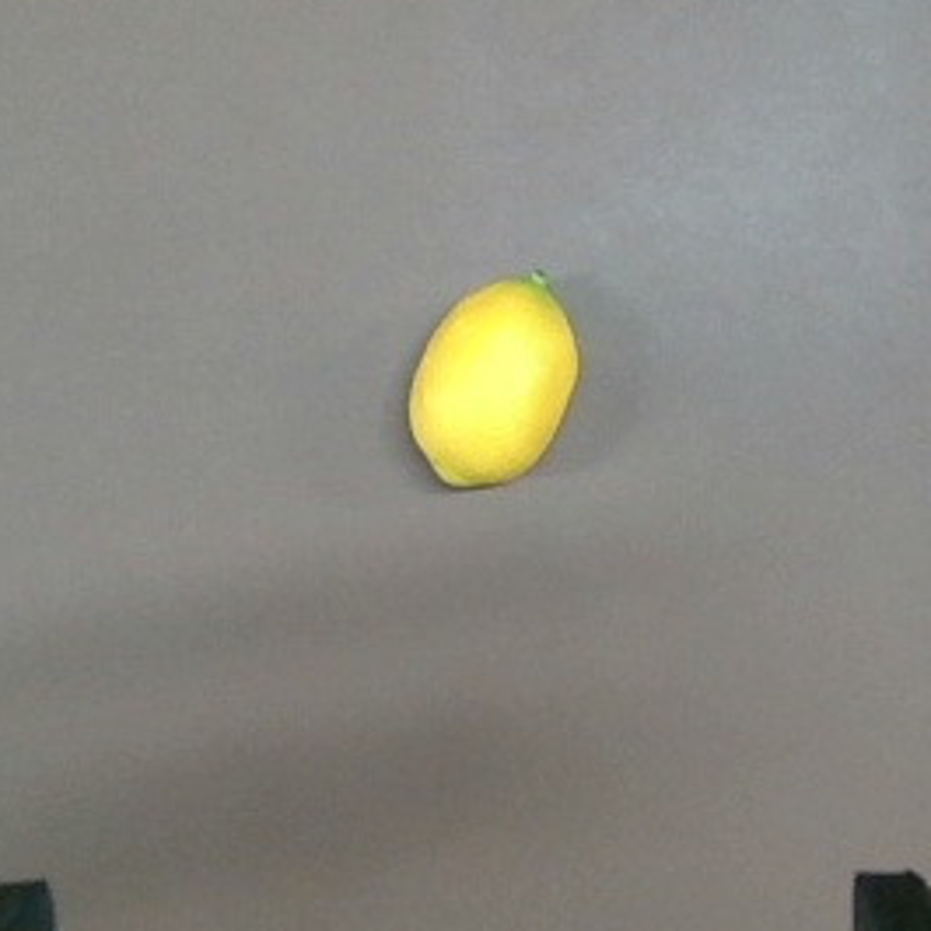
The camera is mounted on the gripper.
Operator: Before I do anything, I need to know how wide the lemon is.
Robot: 6.4cm
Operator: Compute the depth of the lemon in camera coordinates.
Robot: 52.7cm
